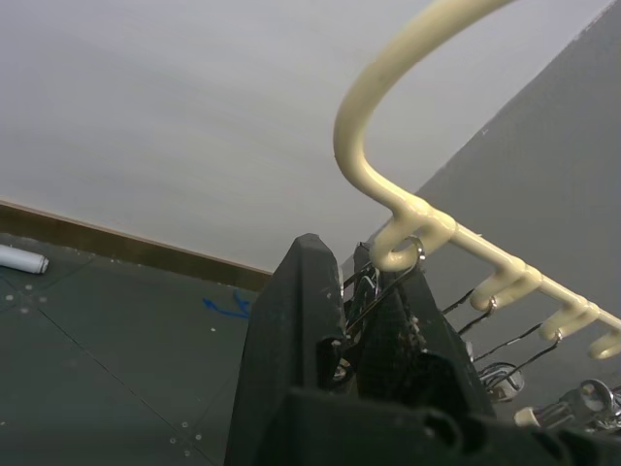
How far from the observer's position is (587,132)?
29.23 inches

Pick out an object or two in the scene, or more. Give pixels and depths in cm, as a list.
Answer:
- end clip (386,290): 7.6 cm

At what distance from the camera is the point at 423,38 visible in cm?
7.4

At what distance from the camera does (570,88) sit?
2.499 feet

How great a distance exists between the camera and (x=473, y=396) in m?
0.062

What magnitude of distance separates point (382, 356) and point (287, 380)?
0.067ft

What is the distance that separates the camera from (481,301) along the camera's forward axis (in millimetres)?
119

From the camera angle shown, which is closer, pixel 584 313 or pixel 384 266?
pixel 384 266

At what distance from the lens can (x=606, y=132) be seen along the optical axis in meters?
0.716

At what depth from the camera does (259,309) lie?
78 millimetres

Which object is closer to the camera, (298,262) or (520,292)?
(298,262)

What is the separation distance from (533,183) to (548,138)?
3.86 inches

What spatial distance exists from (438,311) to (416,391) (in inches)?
0.62

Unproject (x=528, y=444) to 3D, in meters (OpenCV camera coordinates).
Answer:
(0.030, 0.029, 0.051)

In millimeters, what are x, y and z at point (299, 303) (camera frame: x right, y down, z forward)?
(-2, 12, 69)

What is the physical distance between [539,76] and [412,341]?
37.34 inches

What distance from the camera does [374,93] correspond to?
3.03 inches

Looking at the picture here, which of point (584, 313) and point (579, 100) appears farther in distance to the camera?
point (579, 100)
